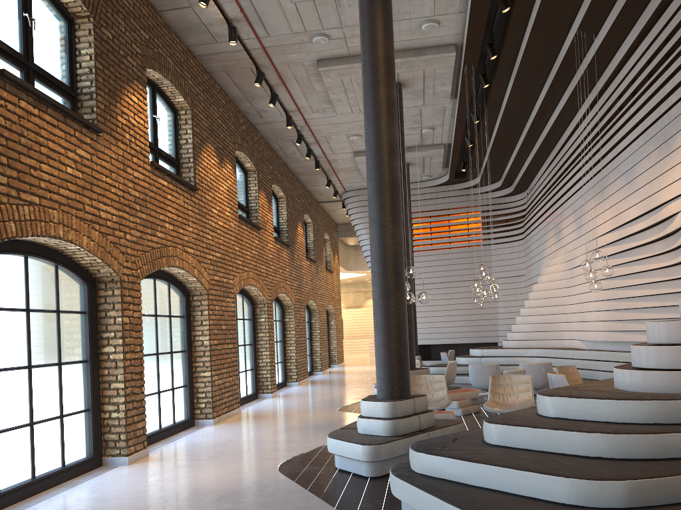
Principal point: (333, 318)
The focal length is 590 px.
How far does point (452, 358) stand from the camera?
17067 millimetres

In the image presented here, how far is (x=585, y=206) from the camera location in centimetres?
1068

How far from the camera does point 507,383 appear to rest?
8.14 m

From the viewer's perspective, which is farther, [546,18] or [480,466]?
[546,18]

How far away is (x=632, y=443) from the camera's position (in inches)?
149

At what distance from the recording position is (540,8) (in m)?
8.03

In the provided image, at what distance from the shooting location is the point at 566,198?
474 inches

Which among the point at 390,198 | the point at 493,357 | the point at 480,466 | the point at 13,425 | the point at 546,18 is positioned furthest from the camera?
the point at 493,357

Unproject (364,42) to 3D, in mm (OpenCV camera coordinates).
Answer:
(342, -3046, 6457)

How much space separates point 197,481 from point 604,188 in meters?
7.82

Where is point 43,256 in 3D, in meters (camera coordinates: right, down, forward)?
(-3.00, -0.64, 6.07)

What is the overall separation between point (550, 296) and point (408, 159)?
5.59m

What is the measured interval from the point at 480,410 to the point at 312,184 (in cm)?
1080

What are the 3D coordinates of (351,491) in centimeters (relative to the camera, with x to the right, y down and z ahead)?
(16, 159, 540)

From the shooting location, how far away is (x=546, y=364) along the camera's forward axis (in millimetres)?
10273

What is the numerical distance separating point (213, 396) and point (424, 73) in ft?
22.2

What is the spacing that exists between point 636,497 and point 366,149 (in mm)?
4476

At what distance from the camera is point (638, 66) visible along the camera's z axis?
8.07 metres

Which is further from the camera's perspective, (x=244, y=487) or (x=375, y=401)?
(x=375, y=401)

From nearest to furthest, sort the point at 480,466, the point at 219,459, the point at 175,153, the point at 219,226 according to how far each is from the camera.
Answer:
the point at 480,466
the point at 219,459
the point at 175,153
the point at 219,226

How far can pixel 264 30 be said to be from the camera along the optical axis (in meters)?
8.99

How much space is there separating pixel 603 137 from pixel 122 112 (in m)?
7.56

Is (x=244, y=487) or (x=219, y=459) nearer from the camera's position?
(x=244, y=487)
